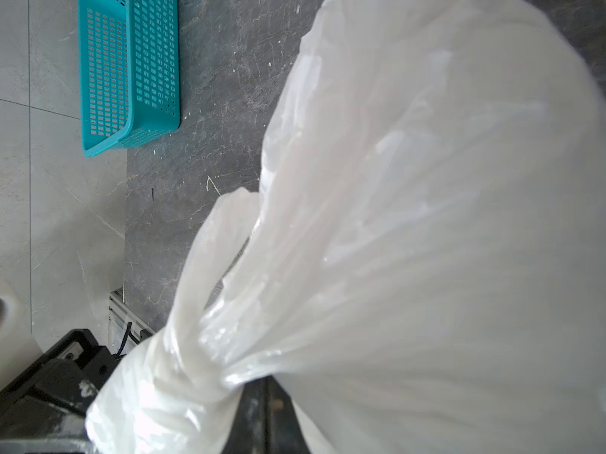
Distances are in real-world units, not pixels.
(1) how far is it the spot at pixel (147, 308) to the spot at pixel (33, 98)
Solution: roughly 51.7 cm
(2) Depth check: is the spot at pixel (147, 308) in front of the spot at pixel (196, 84) from the camera's point of view?
Solution: No.
(3) Which one is more in the foreground, the spot at pixel (33, 98) or the spot at pixel (208, 105)?
Solution: Closer: the spot at pixel (208, 105)
(4) How far into the scene is the spot at pixel (3, 330), counting from the camera?
Solution: 11.6 cm, roughly.
(5) ok so the spot at pixel (3, 249) and the spot at pixel (224, 52), which one is further away from the camera in this shot
Solution: The spot at pixel (3, 249), by depth.
